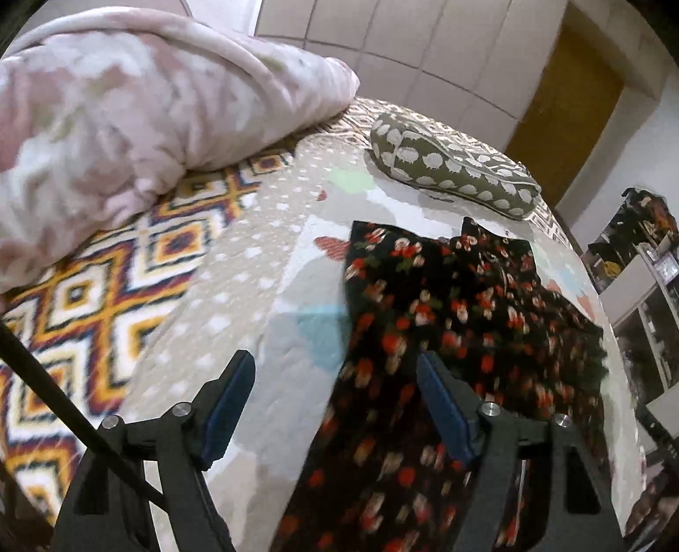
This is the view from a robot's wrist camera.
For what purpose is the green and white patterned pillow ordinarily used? It is normally used to support a person's head while resting or sleeping.
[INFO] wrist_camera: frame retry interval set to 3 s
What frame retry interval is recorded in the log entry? 3 s
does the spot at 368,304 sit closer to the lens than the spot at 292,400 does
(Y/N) N
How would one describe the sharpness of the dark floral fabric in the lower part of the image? Slightly blurred
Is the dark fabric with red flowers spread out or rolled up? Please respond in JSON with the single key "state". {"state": "spread out"}
